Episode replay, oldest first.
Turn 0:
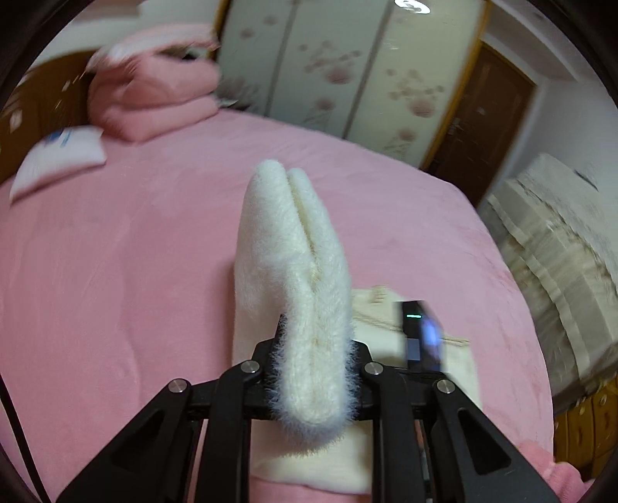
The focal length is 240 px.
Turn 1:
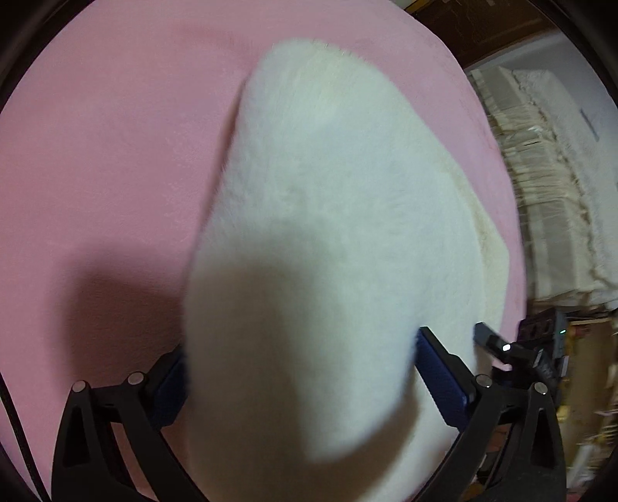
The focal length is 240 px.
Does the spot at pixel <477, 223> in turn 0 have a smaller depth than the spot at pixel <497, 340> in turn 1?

No.

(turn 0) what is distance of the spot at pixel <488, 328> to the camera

Around 0.421 m.

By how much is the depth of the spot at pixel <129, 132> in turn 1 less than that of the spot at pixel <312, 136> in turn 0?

0.952 m.

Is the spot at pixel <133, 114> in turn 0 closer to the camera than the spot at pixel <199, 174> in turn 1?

No.

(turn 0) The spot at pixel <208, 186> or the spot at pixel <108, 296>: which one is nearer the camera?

The spot at pixel <108, 296>.

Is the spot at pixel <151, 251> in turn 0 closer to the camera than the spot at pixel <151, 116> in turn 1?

No.

